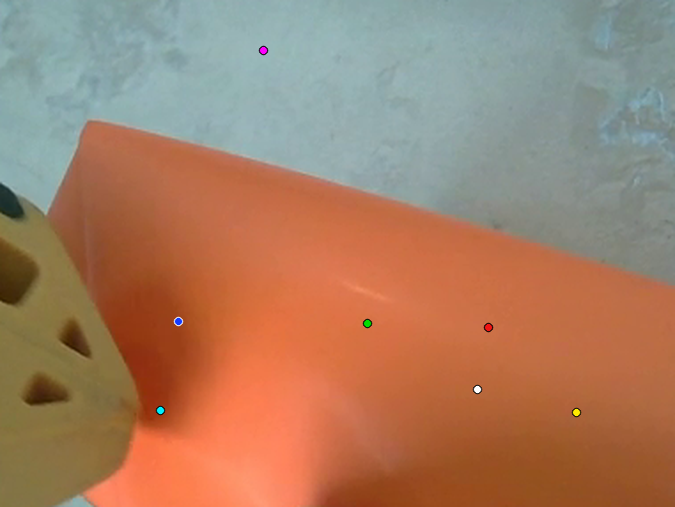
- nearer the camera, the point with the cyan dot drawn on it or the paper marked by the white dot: The paper marked by the white dot.
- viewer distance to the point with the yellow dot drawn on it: 74mm.
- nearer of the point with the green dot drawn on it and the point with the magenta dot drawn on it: The point with the green dot drawn on it.
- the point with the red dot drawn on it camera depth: 81mm.
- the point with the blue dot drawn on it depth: 110mm.
